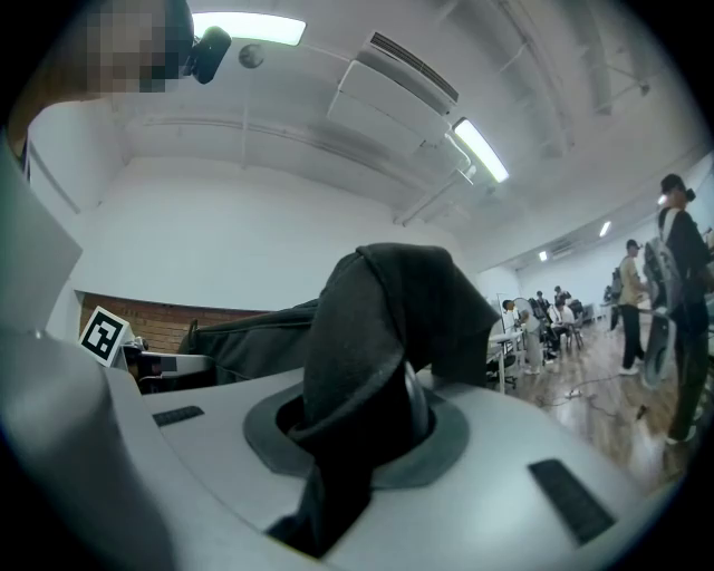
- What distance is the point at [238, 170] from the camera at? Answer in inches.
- approximately 56 inches
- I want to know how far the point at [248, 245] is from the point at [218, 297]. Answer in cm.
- approximately 51 centimeters
